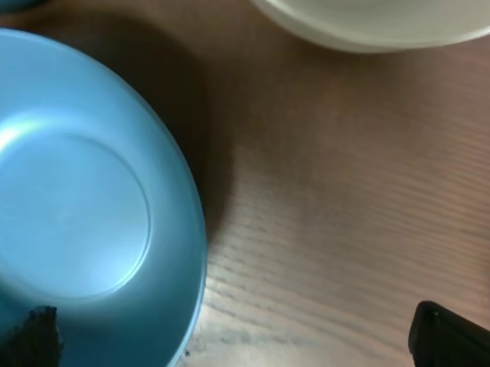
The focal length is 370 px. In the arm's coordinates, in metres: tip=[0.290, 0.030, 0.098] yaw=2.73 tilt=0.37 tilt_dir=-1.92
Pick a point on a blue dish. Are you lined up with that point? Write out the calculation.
Blue dish: at (31, 205)
Where the gripper would land: (230, 235)
Gap right in the picture ≈ -0.112 m
Gap up in the picture ≈ 0.016 m
Picture right, in the arm's axes = (cos(yaw), sin(yaw)) = (cos(2.73), sin(2.73)) = (-0.916, 0.400)
Picture up, in the arm's axes = (-sin(yaw), cos(yaw)) = (-0.400, -0.916)
Move = gap right * picture right + gap up * picture up = -0.112 * (-0.916, 0.400) + 0.016 * (-0.400, -0.916) = (0.096, -0.059) m
New position = tip + move = (0.290, 0.030) + (0.096, -0.059) = (0.386, -0.029) m
Distance to move = sqrt(0.096^2 + (-0.059)^2) = 0.113 m
Lined up (within 0.02 m)? 0.113 >= 0.02, so no
